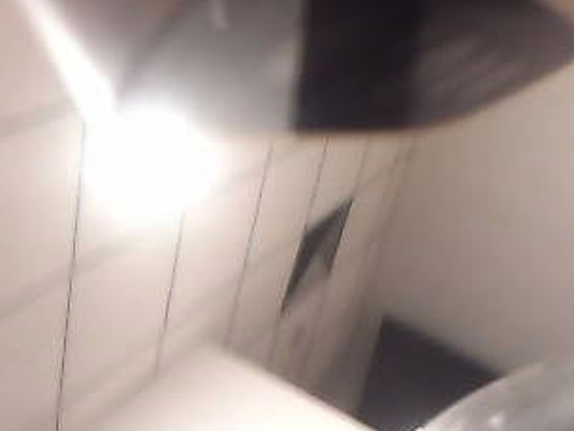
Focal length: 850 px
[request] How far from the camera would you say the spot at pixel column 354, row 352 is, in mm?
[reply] approximately 5160 mm
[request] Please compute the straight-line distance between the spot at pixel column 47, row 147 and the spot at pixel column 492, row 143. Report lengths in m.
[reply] approximately 2.875 m
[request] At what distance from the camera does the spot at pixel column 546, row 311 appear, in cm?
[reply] approximately 468.5 cm
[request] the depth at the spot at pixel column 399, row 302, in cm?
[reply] approximately 497.1 cm
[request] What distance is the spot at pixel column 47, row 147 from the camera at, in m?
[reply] approximately 2.182 m
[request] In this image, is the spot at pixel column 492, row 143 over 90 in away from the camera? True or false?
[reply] true
